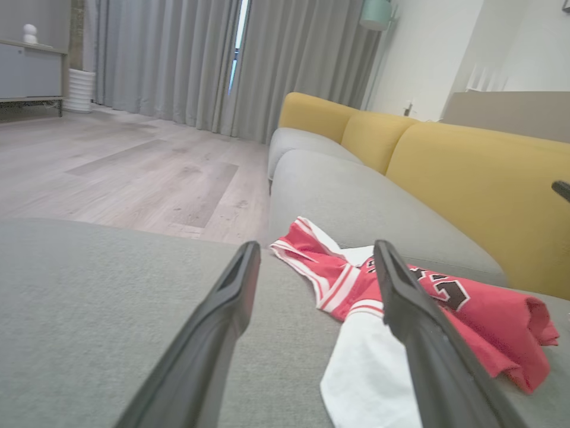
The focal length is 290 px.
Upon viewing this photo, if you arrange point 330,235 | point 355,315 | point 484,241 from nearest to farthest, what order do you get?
point 355,315 < point 330,235 < point 484,241

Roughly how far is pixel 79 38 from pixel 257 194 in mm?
2208

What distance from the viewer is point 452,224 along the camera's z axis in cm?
96.3

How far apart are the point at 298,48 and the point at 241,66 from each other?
65.5cm

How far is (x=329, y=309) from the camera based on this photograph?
0.975 feet

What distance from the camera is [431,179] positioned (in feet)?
3.82

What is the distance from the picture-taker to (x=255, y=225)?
1373 mm

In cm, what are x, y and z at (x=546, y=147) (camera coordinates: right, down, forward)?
(72.0, -18.8, 72.2)

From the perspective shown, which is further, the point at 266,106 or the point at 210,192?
the point at 266,106

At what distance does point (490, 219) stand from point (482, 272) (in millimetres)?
249

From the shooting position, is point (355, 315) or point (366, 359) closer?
point (366, 359)

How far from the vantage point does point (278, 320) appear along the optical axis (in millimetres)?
274

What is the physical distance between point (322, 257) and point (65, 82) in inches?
110.94

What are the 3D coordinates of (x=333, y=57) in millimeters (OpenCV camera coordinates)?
(545, -1754, 3268)

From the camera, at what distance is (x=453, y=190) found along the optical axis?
3.303 ft

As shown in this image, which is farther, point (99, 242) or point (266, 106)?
point (266, 106)

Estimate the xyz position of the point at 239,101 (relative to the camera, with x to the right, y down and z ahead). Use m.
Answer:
(-0.505, -1.268, 3.409)

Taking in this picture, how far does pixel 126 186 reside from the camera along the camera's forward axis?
1456 mm

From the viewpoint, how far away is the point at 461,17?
5.572 feet

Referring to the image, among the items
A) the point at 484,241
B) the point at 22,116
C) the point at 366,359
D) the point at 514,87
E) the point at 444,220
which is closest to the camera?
the point at 366,359

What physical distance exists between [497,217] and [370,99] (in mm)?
2689

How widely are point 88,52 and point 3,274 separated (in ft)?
11.98

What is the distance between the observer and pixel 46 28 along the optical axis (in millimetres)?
2471
